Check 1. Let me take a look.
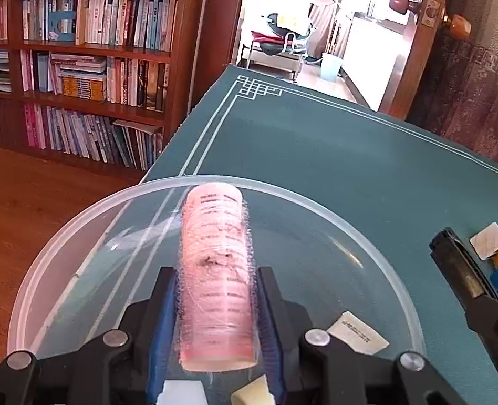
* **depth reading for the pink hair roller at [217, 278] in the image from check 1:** 4.0 inches
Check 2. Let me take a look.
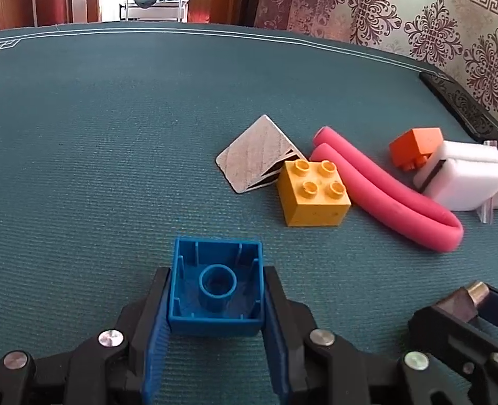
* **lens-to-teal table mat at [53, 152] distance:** 7.0 inches
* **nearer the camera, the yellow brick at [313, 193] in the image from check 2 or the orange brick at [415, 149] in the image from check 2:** The yellow brick
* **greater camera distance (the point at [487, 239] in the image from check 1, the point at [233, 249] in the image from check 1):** The point at [487, 239] in the image from check 1
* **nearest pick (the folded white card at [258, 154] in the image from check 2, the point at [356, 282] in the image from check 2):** The point at [356, 282] in the image from check 2
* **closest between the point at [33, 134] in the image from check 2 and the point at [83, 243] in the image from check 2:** The point at [83, 243] in the image from check 2
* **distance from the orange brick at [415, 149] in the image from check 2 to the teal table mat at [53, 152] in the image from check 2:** 9.6 inches
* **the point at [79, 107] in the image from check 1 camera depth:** 47.1 inches
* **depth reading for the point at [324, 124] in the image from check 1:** 16.9 inches
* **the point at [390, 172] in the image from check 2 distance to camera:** 8.8 inches
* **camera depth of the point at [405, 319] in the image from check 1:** 6.8 inches
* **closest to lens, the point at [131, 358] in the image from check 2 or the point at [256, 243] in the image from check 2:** The point at [131, 358] in the image from check 2
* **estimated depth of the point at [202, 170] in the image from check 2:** 7.5 inches
